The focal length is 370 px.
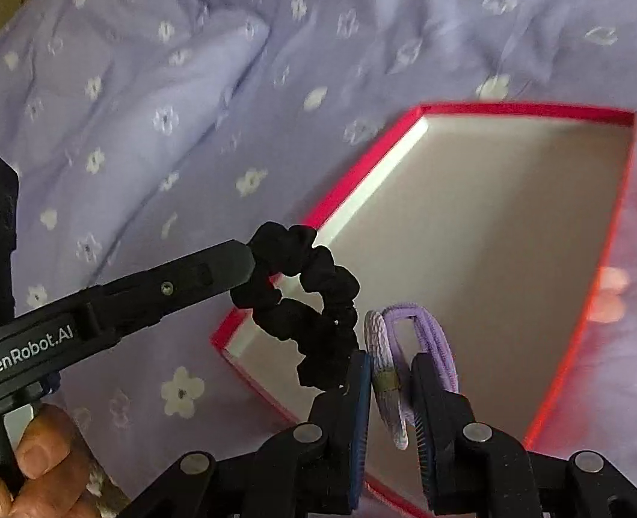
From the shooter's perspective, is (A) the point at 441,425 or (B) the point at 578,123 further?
(B) the point at 578,123

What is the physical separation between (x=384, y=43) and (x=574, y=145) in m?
0.331

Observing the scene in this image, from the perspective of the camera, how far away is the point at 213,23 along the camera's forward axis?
0.642 metres

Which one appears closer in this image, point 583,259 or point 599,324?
point 599,324

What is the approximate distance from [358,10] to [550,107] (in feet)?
1.200

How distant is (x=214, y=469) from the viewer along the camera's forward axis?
7.0cm

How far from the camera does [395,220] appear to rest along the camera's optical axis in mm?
277

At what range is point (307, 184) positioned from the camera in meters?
0.363

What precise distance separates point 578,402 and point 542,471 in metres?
0.091

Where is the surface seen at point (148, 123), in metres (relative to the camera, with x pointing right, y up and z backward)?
(-0.294, 0.223, -0.551)

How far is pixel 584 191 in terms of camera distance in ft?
0.625

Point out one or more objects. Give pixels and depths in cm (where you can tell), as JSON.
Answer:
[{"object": "folded quilt ridge", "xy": [150, 94], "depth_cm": 55.7}, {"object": "black scrunchie", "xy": [313, 303]}, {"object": "red-rimmed box", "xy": [607, 239]}, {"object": "lilac hair tie", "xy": [408, 354]}]

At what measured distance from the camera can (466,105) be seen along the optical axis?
11.56 inches

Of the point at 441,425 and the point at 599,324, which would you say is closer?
the point at 441,425

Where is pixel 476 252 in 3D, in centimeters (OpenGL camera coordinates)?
(9.8, 0.4, -21.5)

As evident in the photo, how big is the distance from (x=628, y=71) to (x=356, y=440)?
0.364 metres

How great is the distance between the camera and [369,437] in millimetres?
171

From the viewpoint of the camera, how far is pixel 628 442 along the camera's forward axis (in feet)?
0.323
